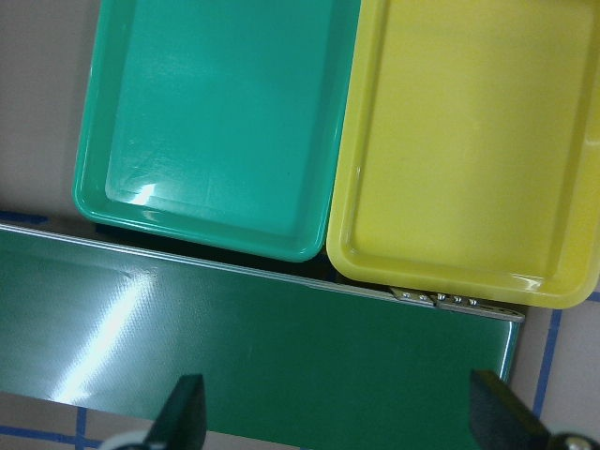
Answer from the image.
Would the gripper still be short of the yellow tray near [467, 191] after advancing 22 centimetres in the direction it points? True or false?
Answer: true
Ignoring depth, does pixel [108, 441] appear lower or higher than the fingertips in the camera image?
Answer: lower
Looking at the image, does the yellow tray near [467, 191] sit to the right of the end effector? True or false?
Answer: true
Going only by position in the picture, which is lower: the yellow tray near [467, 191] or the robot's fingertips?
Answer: the robot's fingertips
